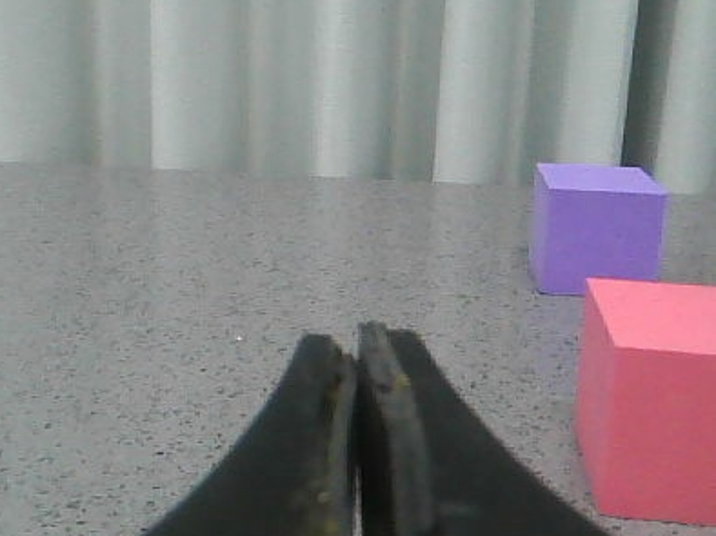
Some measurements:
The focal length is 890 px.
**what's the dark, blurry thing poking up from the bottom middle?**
it's the robot's gripper.

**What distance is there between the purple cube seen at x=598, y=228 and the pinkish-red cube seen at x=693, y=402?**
I get 7.9 inches.

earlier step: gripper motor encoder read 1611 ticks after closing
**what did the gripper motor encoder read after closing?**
1611 ticks

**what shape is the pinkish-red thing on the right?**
it's shaped like a cube.

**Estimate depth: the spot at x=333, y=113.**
It's roughly 27.6 inches from the lens.

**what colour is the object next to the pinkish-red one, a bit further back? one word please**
purple

